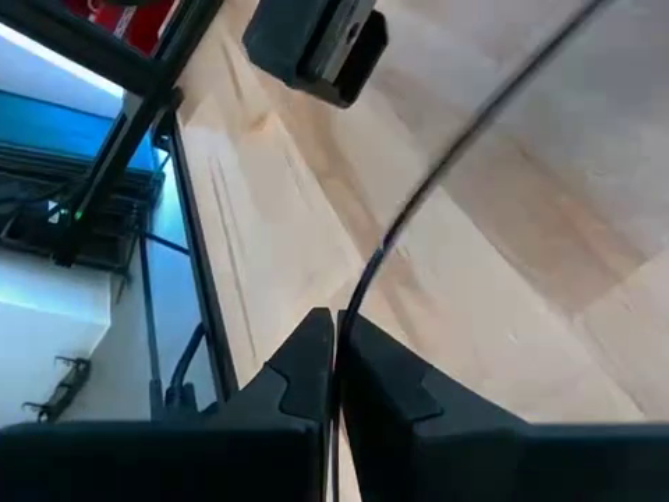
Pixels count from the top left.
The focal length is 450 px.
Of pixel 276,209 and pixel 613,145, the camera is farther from pixel 276,209.
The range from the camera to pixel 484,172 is 0.171 meters.
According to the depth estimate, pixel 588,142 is 0.147 meters from the camera.
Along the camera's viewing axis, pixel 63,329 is 2.304 meters out.
